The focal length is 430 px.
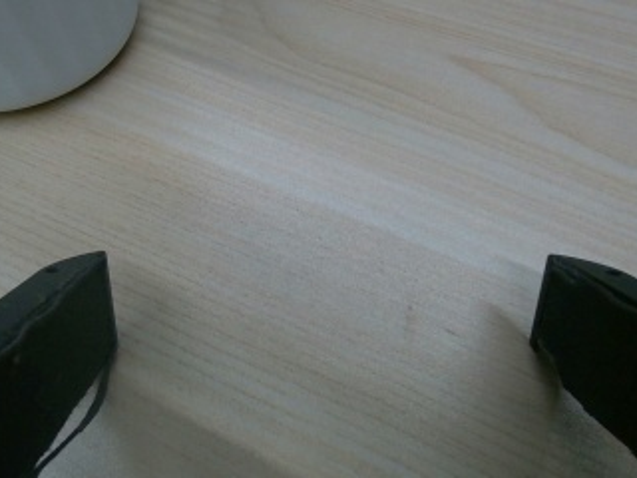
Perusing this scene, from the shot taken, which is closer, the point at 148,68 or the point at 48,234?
the point at 48,234

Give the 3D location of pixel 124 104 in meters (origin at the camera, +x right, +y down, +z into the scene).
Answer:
(-0.058, -0.040, 0.126)

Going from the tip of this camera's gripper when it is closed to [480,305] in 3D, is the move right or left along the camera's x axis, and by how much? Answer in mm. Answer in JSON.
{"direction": "right", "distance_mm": 38}

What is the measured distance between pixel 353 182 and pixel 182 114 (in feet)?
0.179

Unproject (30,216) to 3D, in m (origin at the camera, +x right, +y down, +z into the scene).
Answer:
(-0.075, -0.006, 0.107)

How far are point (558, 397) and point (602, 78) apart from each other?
4.12 inches

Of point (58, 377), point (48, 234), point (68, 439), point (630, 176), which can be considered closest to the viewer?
point (58, 377)

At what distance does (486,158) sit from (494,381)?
6.2 cm

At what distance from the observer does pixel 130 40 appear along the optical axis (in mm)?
138

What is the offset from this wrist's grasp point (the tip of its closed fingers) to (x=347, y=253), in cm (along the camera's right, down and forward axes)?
(0.7, -0.3, -0.4)

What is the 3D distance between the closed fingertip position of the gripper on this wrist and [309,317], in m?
0.017

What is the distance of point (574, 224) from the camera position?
0.388 feet

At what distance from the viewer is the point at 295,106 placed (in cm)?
13.0

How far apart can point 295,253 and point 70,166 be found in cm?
6.7

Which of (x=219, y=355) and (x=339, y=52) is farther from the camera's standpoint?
(x=339, y=52)

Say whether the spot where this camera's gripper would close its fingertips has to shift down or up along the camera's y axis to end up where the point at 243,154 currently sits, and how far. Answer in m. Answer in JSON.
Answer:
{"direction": "up", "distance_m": 0.030}

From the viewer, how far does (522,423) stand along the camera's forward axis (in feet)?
0.309

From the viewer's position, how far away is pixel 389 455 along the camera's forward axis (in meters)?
0.089

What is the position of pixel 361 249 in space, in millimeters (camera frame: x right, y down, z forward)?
(10, 3, 110)

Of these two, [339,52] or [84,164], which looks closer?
[84,164]

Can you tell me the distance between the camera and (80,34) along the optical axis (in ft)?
0.367

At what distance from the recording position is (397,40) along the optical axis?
14.7 cm

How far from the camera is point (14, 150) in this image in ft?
0.379

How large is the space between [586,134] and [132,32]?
5.76 inches

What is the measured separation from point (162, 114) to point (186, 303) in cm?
6.0

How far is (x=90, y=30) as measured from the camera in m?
0.114

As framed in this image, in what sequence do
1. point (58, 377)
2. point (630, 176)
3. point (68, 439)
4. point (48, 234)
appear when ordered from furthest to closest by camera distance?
point (630, 176), point (48, 234), point (68, 439), point (58, 377)
